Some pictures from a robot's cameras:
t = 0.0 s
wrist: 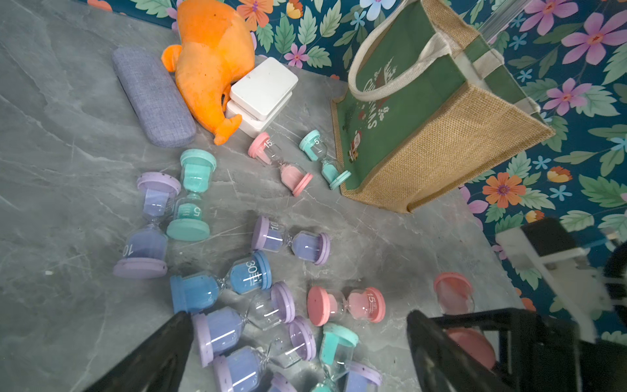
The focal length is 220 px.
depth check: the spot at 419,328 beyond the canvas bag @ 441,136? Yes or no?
No
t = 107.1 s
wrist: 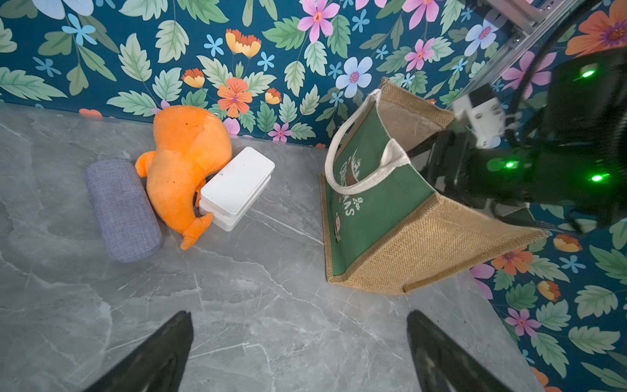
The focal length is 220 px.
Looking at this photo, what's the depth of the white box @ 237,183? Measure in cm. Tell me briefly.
Approximately 36.3 cm.
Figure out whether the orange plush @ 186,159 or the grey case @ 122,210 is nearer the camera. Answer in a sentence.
The grey case is nearer the lens.
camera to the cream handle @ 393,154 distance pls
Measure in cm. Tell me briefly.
26.3 cm or so.
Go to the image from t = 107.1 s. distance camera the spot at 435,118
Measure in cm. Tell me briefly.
41.2 cm.
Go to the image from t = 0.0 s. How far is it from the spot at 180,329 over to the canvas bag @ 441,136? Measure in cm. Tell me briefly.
Approximately 34.2 cm.
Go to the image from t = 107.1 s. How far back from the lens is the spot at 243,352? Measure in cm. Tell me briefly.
Approximately 28.8 cm.
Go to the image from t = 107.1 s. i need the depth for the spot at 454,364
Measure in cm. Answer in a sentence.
The depth is 6.8 cm.
